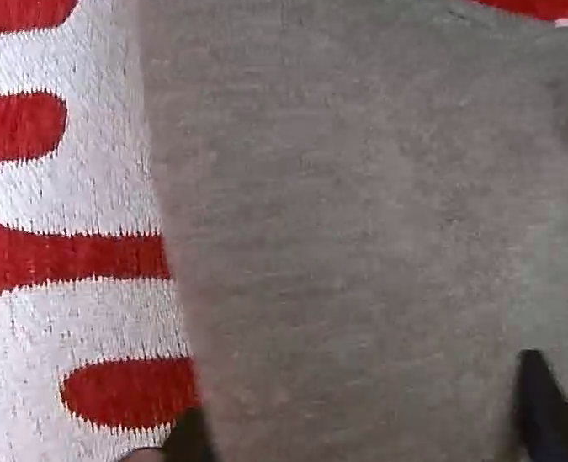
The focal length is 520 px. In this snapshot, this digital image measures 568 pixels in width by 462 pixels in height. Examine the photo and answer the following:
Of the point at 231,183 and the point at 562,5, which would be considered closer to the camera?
the point at 231,183

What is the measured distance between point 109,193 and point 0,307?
0.045 metres

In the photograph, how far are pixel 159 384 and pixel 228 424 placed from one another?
0.144 feet

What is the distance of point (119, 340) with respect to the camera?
132 mm

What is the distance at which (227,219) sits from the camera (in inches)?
4.24

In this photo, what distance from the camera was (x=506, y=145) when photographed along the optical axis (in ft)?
0.466

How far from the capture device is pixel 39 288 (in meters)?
0.130

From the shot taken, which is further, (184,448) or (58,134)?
(58,134)

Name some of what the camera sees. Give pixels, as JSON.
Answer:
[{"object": "folded grey garment", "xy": [402, 258]}]

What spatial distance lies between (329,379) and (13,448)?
9.0 centimetres

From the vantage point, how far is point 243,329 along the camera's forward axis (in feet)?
0.335

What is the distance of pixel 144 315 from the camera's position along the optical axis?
0.442 ft

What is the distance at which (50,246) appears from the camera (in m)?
0.136

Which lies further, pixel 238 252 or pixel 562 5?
pixel 562 5

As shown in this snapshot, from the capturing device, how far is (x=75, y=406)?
0.126 meters

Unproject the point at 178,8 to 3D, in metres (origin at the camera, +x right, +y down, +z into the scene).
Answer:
(-0.027, -0.052, 0.113)

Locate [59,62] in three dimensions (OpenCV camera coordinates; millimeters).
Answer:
(-72, -51, 146)

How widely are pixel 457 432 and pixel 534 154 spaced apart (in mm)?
89
